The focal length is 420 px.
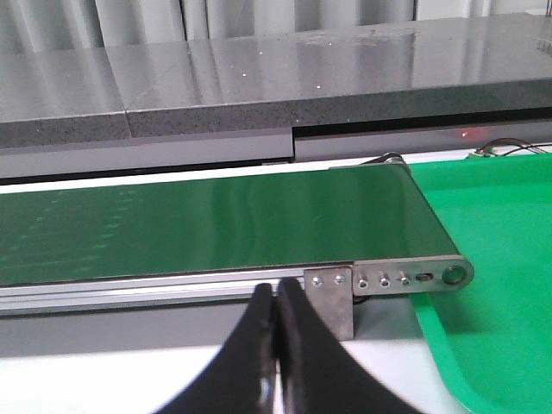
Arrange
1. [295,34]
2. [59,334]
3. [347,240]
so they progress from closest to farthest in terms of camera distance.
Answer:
[347,240] < [59,334] < [295,34]

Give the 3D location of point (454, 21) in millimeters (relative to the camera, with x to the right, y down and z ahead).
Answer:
(430, -418, 1018)

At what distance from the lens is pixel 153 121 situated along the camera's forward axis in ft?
1.883

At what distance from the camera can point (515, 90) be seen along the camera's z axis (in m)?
0.551

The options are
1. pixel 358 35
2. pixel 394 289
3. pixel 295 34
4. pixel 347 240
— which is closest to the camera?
pixel 394 289

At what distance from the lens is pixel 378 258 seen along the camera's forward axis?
29.3 cm

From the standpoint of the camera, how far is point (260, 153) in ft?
2.003

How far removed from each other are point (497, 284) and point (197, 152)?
0.410 meters

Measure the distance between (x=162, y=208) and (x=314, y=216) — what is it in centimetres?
13.7

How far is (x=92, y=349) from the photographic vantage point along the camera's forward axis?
1.103 feet

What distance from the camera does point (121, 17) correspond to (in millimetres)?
1127

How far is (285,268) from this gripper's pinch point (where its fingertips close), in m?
0.182

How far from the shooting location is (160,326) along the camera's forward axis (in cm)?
35.3

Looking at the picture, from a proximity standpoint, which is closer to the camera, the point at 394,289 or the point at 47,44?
the point at 394,289

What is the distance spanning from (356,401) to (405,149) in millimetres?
585

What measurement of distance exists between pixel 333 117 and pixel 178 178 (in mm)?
231

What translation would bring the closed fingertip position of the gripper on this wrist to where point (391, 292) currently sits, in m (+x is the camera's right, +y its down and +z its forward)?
(0.079, 0.034, 0.179)

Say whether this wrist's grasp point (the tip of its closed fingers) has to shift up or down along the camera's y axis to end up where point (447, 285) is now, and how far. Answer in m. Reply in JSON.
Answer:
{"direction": "down", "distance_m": 0.029}

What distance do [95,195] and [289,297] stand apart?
0.360 metres

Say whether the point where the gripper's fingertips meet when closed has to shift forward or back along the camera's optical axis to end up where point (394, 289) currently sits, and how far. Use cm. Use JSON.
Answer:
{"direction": "forward", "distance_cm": 17.8}

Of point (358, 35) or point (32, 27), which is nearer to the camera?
point (358, 35)

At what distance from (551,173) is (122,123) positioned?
0.535 meters

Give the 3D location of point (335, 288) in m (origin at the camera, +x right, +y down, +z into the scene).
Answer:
(0.044, 0.064, 0.299)

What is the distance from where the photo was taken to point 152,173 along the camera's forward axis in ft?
2.061

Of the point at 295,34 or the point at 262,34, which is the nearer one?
the point at 295,34

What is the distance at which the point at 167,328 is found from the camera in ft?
1.148

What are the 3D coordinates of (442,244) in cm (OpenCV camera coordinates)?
(12.0, 3.4, 30.2)
